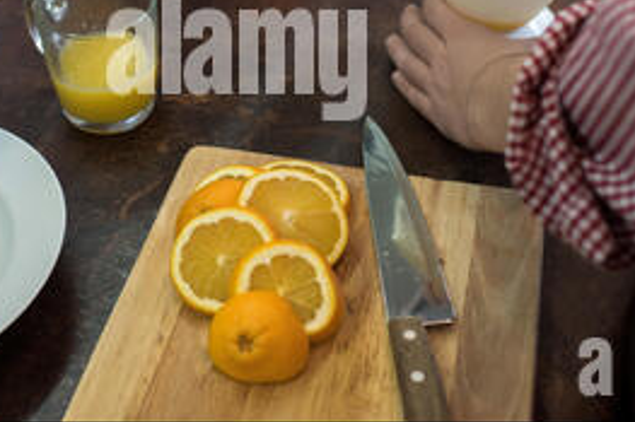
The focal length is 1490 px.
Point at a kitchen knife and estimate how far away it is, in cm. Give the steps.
Pixel: (406, 278)
Edges: (370, 116), (430, 420)
Apparent size = sqrt((430 - 370)^2 + (420 - 116)^2) = 310 px
Actual size: about 19.3 cm
Depth = focal length * actual size / apparent size = 1490 * 19.3 / 310 = 92.8 cm
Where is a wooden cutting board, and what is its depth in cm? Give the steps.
Pixel: (360, 350)
Edges: (90, 360), (534, 292)
Apparent size = sqrt((534 - 90)^2 + (360 - 292)^2) = 449 px
Actual size: about 27.1 cm
Depth = focal length * actual size / apparent size = 1490 * 27.1 / 449 = 89.9 cm
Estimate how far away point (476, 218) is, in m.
0.970
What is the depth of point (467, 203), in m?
0.978
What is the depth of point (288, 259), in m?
0.913
